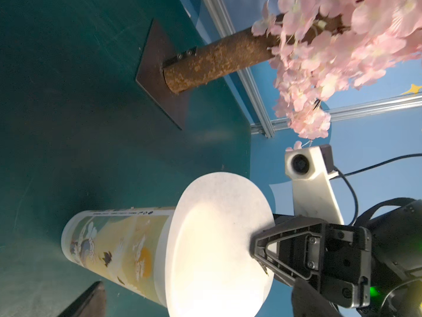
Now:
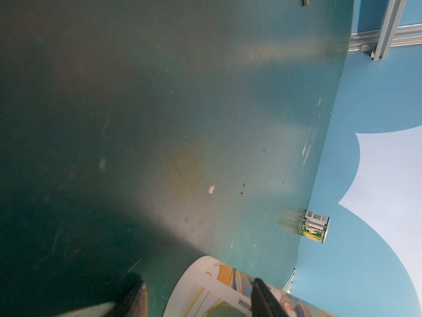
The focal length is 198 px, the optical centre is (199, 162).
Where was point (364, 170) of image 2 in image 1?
[278, 210]
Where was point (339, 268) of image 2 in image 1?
[278, 293]
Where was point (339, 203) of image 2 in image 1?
hidden
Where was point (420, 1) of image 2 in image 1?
[274, 108]
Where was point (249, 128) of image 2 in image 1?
[155, 182]
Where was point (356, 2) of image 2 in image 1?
[243, 110]
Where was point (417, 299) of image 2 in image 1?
hidden
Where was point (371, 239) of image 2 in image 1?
hidden
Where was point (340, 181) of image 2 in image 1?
hidden
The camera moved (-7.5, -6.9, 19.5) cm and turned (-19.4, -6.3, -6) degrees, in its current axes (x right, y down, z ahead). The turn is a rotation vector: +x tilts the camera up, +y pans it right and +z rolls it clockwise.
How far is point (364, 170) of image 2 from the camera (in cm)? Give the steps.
In image 1: (278, 210)
Lens distortion: small
With the camera's turn undone = (278, 210) rotated by (19.4, 6.3, 6) degrees = (300, 152)
Shift in x = 300 - 364 = -64 px
Pixels from centre = 300 - 199 = 101 px
Depth = (focal length · move right - pixels from centre · move ahead) / shift = (198 · (-7.5) - 101 · 19.5) / (-64) = (-1485 - 1969.5) / (-64) = -3454.5 / (-64) = 54.0 cm
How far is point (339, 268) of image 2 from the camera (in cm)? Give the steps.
In image 1: (278, 293)
Lens distortion: small, but non-square pixels can throw off triangulation
Estimated depth ≈ 54.6 cm
